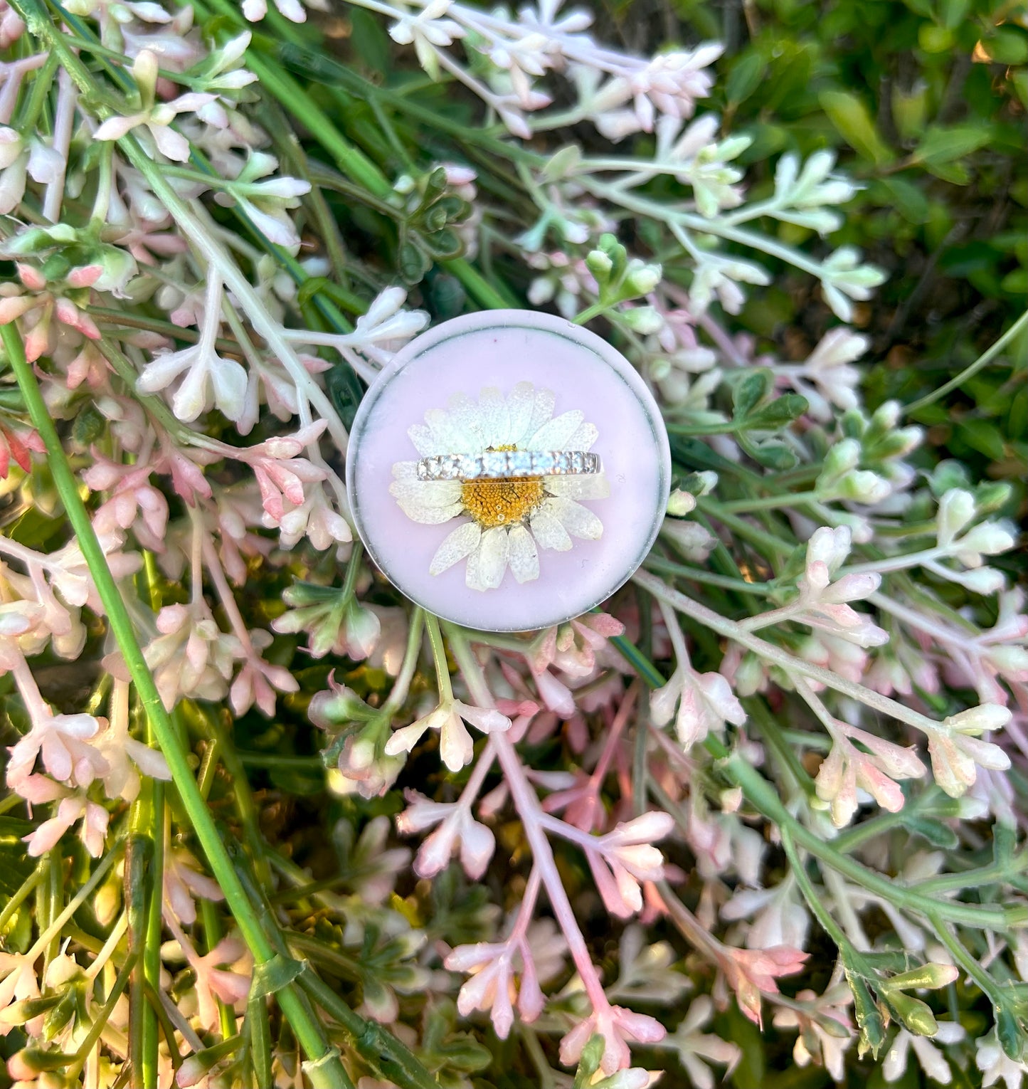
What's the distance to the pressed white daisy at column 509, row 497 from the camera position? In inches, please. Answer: 6 in
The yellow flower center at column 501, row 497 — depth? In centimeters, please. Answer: 16 cm
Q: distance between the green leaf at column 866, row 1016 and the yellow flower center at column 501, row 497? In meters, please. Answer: 0.08 m
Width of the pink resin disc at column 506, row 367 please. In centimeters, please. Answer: 4 cm
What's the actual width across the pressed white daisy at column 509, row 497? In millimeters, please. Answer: 26 mm
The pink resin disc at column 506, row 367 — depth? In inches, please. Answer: 6 in
